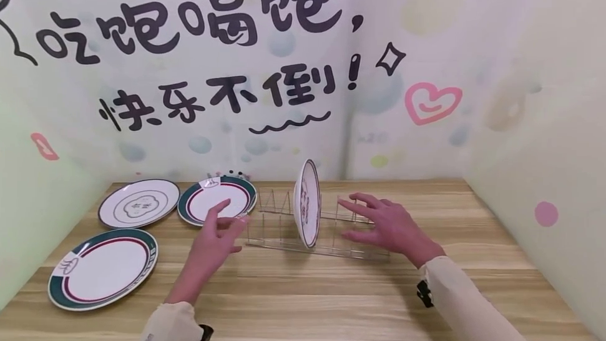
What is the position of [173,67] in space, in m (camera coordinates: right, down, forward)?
(-0.279, -0.245, 0.606)

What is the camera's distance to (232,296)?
55.0cm

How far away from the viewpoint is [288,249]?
2.135 ft

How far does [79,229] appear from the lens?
678 millimetres

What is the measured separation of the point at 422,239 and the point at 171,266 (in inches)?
19.68

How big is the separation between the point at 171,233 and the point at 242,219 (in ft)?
0.920

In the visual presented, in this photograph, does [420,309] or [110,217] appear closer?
[420,309]

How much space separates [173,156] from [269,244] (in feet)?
1.221

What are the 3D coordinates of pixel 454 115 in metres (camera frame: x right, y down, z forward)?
(0.361, -0.147, 0.741)

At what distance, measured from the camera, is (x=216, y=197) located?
0.774 meters

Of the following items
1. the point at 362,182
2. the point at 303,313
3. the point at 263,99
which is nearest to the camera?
the point at 303,313

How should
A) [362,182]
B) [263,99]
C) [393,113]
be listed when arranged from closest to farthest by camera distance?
[263,99] < [393,113] < [362,182]

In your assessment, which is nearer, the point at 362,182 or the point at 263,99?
the point at 263,99

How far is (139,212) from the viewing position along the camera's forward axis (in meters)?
0.733

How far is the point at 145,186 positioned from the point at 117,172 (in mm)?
87

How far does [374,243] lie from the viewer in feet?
1.855

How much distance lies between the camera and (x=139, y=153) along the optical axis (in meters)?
0.760

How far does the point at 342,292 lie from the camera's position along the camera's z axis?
1.880ft

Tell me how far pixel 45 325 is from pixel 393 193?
0.763 m

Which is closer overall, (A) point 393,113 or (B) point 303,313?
(B) point 303,313

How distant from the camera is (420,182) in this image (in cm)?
86.6

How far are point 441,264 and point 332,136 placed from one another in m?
0.394

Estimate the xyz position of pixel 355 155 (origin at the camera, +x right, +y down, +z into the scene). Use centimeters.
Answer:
(14.2, -4.7, 82.3)
